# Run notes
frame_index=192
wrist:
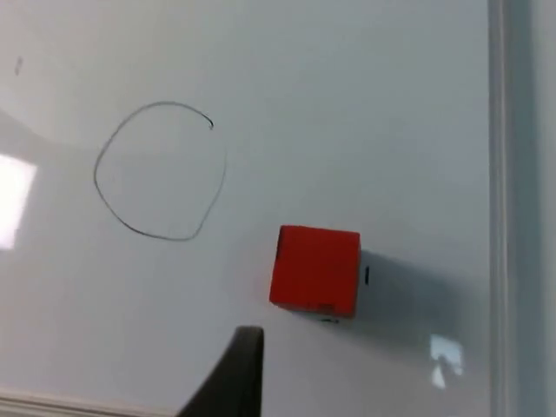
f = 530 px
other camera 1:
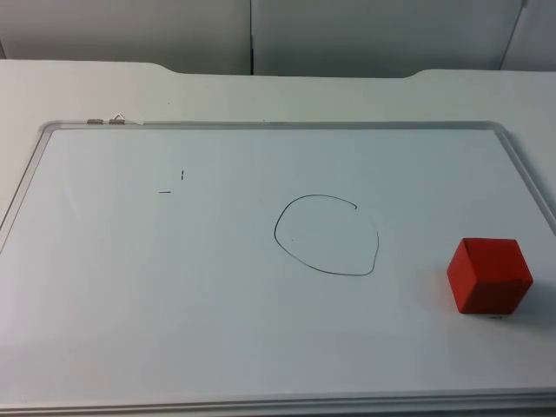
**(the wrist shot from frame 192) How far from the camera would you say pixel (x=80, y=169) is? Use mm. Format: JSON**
{"estimate_mm": 431}

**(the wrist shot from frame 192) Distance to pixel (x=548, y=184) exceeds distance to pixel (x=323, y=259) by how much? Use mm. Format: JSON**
{"estimate_mm": 48}

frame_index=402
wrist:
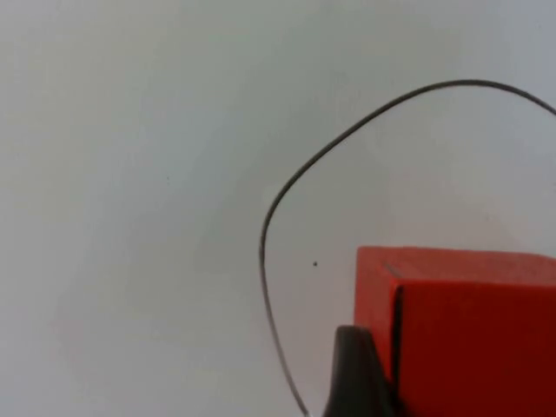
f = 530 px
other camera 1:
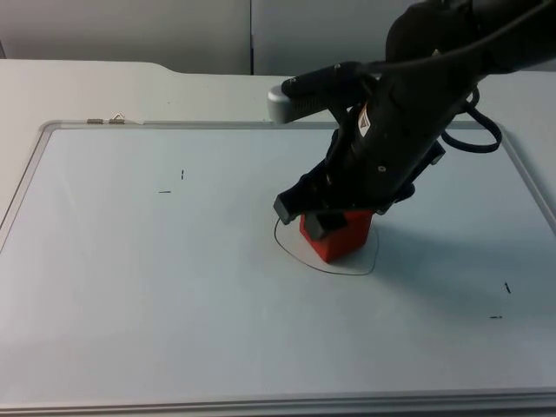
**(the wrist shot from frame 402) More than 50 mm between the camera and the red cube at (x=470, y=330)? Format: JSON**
{"estimate": true}

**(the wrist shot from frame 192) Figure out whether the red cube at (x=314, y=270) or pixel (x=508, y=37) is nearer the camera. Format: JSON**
{"estimate": "red cube at (x=314, y=270)"}

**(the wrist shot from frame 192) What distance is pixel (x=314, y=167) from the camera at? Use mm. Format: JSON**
{"estimate_mm": 392}

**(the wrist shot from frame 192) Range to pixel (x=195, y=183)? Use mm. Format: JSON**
{"estimate_mm": 406}

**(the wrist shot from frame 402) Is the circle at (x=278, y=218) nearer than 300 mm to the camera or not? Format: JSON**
{"estimate": true}

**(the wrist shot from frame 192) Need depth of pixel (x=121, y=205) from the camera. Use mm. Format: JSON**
{"estimate_mm": 412}

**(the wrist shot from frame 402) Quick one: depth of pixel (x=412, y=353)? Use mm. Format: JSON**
{"estimate_mm": 92}

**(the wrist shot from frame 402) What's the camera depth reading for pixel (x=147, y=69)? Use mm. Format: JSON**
{"estimate_mm": 150}

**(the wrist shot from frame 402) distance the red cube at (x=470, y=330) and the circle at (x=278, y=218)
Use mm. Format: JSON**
{"estimate_mm": 69}

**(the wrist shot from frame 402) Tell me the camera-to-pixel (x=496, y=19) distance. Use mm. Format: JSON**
{"estimate_mm": 149}

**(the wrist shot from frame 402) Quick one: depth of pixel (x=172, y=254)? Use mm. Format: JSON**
{"estimate_mm": 150}

